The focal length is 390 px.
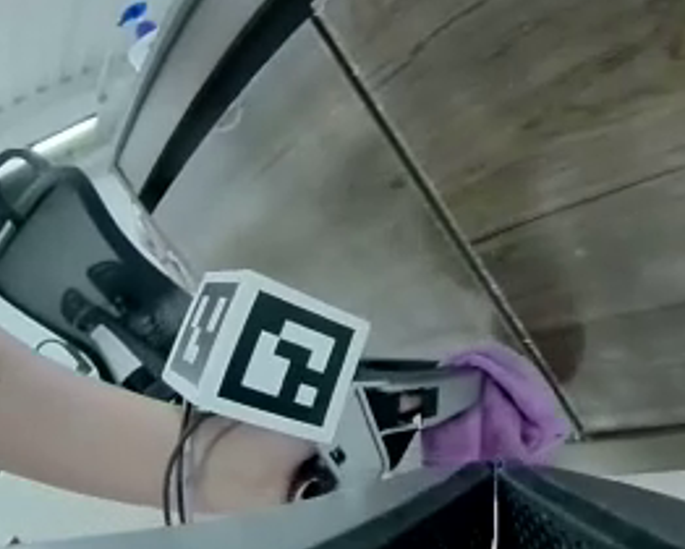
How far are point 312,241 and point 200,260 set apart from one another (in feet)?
0.690

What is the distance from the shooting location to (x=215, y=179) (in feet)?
1.343

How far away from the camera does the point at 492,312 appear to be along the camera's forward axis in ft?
1.013

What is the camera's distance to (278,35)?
27.4cm

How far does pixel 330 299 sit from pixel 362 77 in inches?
9.02

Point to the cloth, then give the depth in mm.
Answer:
(500, 398), 259 mm

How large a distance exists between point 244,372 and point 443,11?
0.215m

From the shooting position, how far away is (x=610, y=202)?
199mm

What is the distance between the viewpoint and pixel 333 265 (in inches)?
15.16

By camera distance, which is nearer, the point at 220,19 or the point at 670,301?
the point at 670,301

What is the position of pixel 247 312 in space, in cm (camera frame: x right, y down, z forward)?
(-4.3, 1.7, 18.7)

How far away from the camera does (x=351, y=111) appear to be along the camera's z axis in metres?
0.274

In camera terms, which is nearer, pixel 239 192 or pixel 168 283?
pixel 239 192

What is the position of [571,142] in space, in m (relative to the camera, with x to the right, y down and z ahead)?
(0.127, -0.079, 0.195)

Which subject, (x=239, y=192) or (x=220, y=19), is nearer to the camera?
(x=220, y=19)

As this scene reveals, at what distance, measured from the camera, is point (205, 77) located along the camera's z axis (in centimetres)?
33.4

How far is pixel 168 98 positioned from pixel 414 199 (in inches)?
10.48

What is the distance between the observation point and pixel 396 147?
27.1 cm
